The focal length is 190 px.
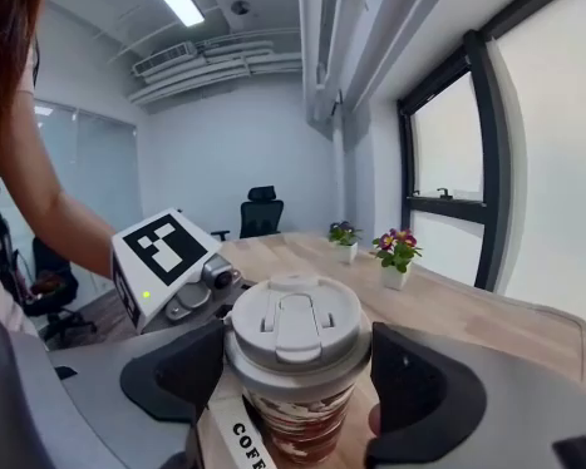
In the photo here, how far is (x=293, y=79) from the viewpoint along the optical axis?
2.29m

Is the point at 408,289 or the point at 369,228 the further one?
the point at 369,228

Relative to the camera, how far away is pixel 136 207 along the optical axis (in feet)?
8.31

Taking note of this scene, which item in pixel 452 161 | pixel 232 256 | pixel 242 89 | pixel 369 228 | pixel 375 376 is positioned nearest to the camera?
pixel 375 376

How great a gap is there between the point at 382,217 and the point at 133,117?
12.493ft

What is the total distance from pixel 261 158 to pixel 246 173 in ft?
1.00

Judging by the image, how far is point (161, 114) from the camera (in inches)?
96.51

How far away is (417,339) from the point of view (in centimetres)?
6.2

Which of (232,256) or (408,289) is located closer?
(408,289)

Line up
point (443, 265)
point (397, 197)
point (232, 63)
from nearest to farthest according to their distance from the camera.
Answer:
point (443, 265) < point (397, 197) < point (232, 63)

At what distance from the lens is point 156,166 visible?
261.6 cm

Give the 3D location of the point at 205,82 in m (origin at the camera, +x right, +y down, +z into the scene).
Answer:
(-1.277, -2.208, 2.159)

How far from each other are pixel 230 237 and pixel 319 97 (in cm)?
221.3

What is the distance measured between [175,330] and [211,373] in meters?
0.03

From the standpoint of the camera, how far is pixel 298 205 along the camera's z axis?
2656mm

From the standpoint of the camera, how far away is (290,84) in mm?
2311

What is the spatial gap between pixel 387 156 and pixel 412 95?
1.762 feet

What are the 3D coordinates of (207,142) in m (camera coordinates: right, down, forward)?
(-1.278, -1.378, 2.530)

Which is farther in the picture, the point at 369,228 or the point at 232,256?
the point at 369,228

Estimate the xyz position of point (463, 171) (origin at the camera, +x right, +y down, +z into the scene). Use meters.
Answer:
(0.992, -0.367, 0.847)

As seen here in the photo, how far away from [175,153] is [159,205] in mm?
874

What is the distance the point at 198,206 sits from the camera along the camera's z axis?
2718 millimetres

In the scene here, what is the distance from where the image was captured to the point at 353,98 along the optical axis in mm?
1725
